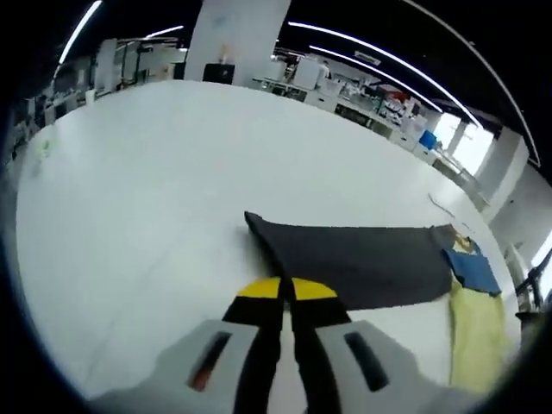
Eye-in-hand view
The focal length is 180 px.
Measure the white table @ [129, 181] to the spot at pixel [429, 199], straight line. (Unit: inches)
26.1
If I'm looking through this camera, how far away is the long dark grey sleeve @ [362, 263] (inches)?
6.8
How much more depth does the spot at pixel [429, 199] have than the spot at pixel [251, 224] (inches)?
8.9
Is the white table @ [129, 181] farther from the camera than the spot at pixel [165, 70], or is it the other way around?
spot at pixel [165, 70]
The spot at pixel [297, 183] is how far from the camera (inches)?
10.6
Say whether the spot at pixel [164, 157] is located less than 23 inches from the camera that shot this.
Yep.
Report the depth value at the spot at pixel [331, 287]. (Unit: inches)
5.8
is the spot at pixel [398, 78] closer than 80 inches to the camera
Nope.
